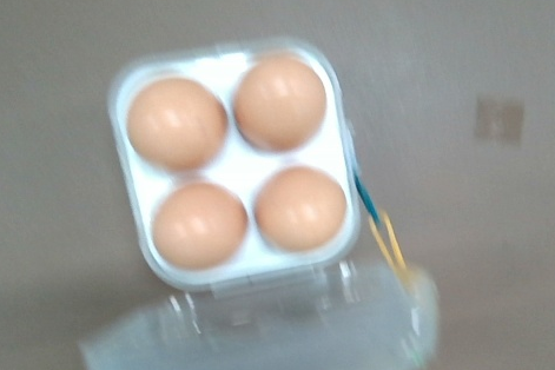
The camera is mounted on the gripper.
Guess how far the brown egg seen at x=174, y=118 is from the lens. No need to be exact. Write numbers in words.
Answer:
Eighteen centimetres
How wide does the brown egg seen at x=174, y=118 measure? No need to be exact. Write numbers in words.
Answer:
Four centimetres
